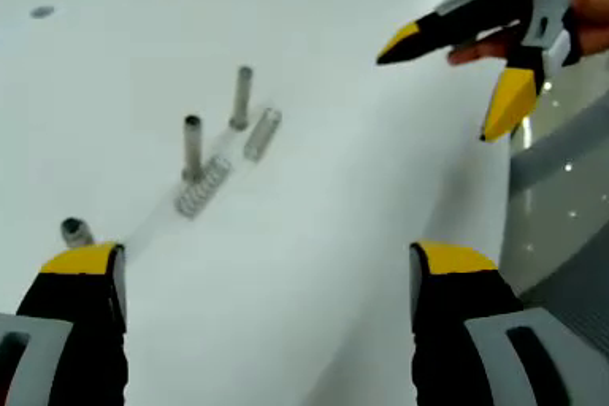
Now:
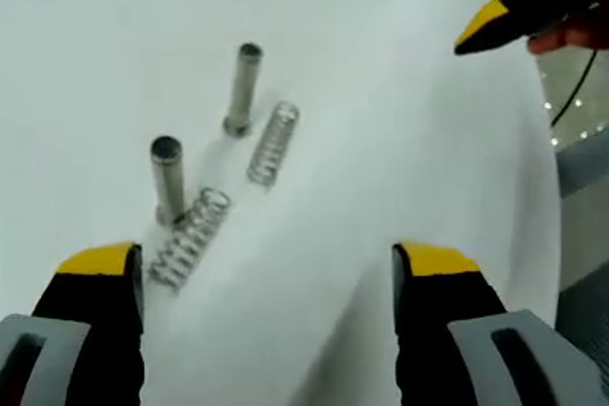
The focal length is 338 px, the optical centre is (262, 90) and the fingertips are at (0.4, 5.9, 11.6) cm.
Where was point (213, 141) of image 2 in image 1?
[222, 132]
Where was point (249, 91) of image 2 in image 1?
[245, 99]
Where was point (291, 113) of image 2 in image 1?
[275, 116]
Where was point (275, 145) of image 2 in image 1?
[263, 137]
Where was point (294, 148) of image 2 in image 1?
[276, 140]
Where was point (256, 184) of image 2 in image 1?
[248, 160]
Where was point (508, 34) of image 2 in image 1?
[420, 49]
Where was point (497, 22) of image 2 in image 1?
[409, 40]
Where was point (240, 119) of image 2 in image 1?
[240, 119]
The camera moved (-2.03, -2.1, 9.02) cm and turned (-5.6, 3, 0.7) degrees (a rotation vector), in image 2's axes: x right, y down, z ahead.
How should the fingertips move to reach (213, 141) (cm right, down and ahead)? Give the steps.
Match in image 1: (222, 132)
Lens distortion: small
Without the rotation = (222, 132) rotated by (5.6, -3, -0.7) degrees = (205, 100)
Disparity in y = 100 - 141 = -41 px
Pixels from centre = 100 - 90 = 10 px
Depth = (focal length * move down - pixels from centre * move ahead) / disparity = (338 * (-2.1) - 10 * 9.02) / (-41) = (-709.8 - 90.2) / (-41) = -800 / (-41) = 19.5 cm
Right of the camera = (x - centre x) * depth / focal length = (213 - 262) * 19.5 / 338 = -2.8 cm
Down from the camera = (y - centre y) * depth / focal length = (141 - 90) * 19.5 / 338 = 2.9 cm
From the fingertips = (right, down, depth) - fingertips = (-2.8, 2.9, 19.5) - (0.4, 5.9, 11.6) = (-3.2, -3.0, 7.9) cm
Between the fingers? no
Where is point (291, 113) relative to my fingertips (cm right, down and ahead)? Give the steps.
Match in image 1: (275, 116)
Lens distortion: small
Without the rotation = (275, 116) rotated by (5.6, -3, -0.7) degrees = (257, 83)
Disparity in x = 257 - 291 = -34 px
Pixels from centre = 257 - 262 = -5 px
Depth = (focal length * move right - pixels from centre * move ahead) / disparity = (338 * (-2.03) - (-5) * 9.02) / (-34) = (-686.14 - (-45.1)) / (-34) = -641.04 / (-34) = 18.9 cm
Right of the camera = (x - centre x) * depth / focal length = (291 - 262) * 18.9 / 338 = 1.6 cm
Down from the camera = (y - centre y) * depth / focal length = (113 - 90) * 18.9 / 338 = 1.3 cm
From the fingertips = (right, down, depth) - fingertips = (1.6, 1.3, 18.9) - (0.4, 5.9, 11.6) = (1.2, -4.6, 7.3) cm
Between the fingers? no
